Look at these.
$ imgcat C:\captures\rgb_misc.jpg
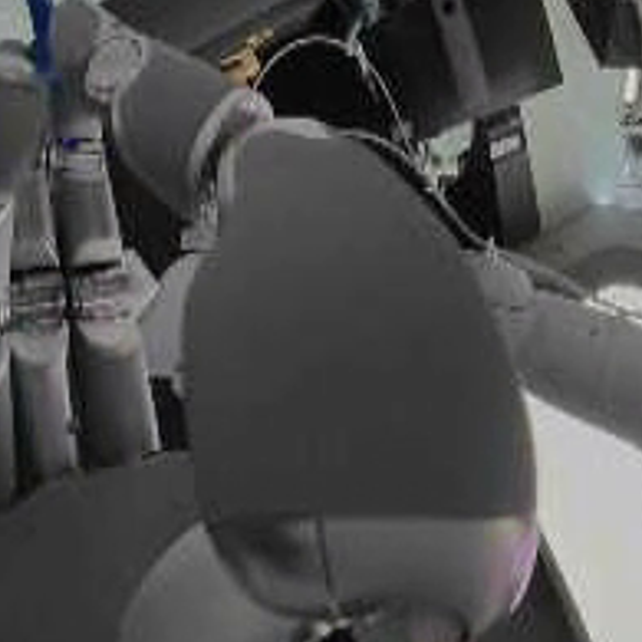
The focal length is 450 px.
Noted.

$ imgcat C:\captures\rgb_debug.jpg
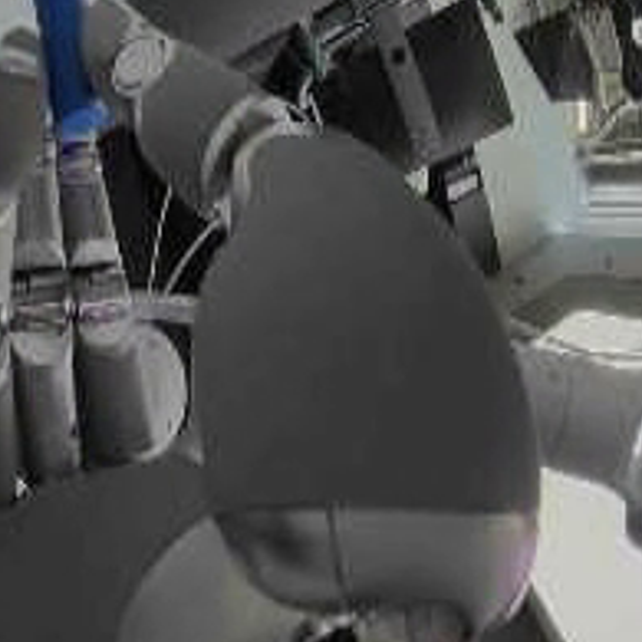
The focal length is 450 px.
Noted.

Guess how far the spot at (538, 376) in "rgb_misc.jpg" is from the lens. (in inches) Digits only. 18.3
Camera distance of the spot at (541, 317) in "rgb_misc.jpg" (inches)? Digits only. 18.2
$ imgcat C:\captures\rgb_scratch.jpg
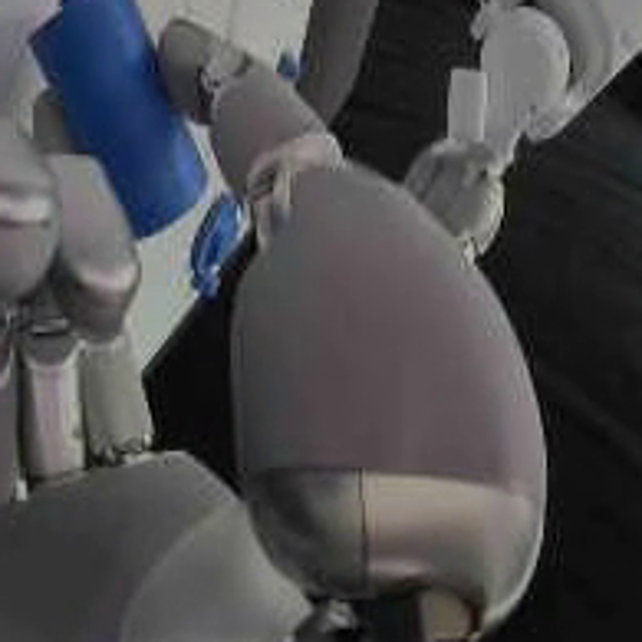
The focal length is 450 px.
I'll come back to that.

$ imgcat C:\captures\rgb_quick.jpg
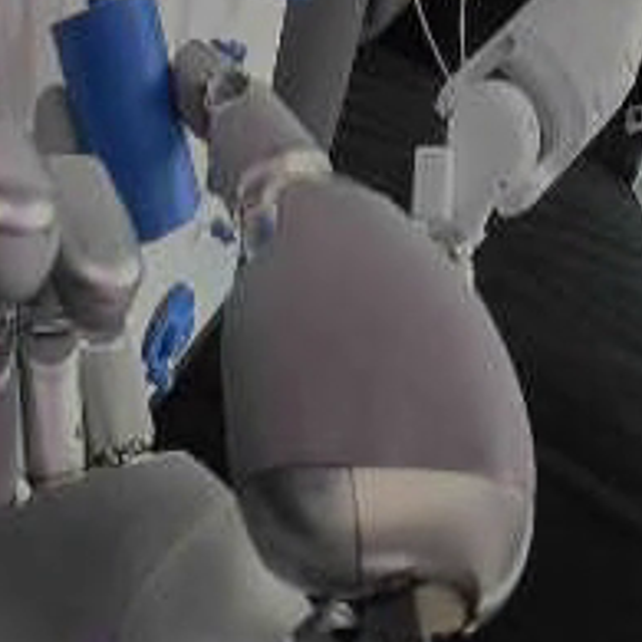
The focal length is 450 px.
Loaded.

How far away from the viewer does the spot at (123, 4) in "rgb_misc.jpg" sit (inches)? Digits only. 9.1
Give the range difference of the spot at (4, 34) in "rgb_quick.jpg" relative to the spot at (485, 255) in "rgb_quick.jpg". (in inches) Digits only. -56.2
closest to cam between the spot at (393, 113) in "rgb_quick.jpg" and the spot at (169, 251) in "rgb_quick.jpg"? spot at (169, 251) in "rgb_quick.jpg"
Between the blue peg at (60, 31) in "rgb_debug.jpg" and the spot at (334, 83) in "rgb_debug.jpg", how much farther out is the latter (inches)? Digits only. 41.1
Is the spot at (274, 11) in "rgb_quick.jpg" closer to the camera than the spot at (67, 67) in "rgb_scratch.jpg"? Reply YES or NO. NO
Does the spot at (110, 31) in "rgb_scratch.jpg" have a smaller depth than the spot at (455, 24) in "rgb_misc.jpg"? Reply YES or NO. YES
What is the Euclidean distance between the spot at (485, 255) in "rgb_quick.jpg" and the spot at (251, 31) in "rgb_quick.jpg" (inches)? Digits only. 55.0
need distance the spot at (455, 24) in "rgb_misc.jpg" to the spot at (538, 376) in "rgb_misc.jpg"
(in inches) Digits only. 32.1
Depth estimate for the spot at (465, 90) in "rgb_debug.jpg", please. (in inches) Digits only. 41.7
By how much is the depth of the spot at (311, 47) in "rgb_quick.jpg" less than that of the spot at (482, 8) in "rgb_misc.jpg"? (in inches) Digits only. 21.6
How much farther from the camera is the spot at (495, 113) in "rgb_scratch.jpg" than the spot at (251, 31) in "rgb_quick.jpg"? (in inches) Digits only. 4.1
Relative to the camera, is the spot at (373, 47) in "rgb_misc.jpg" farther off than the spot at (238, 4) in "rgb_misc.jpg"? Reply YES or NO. YES
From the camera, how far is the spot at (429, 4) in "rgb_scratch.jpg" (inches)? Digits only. 84.0
